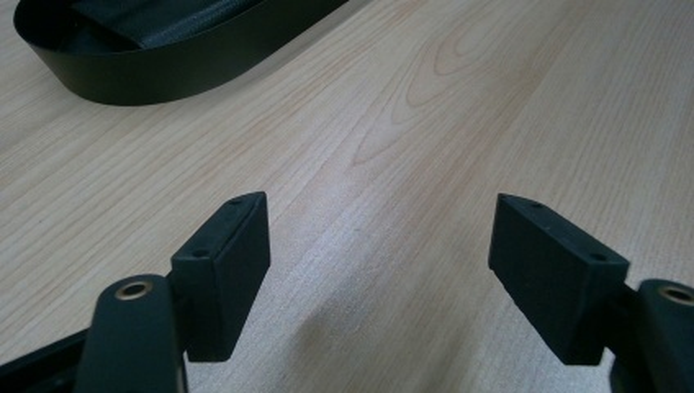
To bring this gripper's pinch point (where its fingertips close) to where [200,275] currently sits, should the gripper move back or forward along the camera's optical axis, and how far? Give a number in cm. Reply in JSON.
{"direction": "back", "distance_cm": 4.7}

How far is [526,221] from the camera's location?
8.3 cm

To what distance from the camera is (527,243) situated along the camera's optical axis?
8.3 centimetres

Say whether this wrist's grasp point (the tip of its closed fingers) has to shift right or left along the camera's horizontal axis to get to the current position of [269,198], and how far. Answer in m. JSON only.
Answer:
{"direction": "left", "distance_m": 0.043}

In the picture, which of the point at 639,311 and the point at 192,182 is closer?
the point at 639,311

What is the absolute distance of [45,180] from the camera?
16.4 cm

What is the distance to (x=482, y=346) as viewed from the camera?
0.11 meters

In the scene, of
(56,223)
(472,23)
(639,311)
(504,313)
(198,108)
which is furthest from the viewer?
(472,23)

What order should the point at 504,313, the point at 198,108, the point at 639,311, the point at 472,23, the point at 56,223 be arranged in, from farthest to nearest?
the point at 472,23 → the point at 198,108 → the point at 56,223 → the point at 504,313 → the point at 639,311

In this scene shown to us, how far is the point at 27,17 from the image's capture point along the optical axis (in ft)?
0.66

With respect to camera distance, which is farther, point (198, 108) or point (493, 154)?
point (198, 108)

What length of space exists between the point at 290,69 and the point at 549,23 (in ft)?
0.52

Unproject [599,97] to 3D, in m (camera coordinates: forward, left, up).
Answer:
(0.173, -0.124, 0.049)

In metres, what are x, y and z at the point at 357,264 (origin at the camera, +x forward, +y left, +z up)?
(0.130, -0.004, -0.025)

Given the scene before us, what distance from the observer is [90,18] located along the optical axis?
20.9cm

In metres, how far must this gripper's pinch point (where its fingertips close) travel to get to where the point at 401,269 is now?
0.03

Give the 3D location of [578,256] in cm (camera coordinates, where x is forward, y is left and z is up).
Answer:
(6.7, -4.4, -1.1)

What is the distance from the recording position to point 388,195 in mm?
147

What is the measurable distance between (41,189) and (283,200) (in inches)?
4.51

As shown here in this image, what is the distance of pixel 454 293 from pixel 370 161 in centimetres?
6.7

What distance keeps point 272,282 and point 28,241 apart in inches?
4.19

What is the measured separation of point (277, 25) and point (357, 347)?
0.585 feet

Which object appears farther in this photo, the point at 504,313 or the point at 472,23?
the point at 472,23

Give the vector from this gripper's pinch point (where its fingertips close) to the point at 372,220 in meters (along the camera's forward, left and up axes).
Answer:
(0.027, 0.000, -0.002)

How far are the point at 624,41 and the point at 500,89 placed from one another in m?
0.09

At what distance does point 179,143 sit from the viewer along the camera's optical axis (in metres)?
0.17

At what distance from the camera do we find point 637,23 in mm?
206
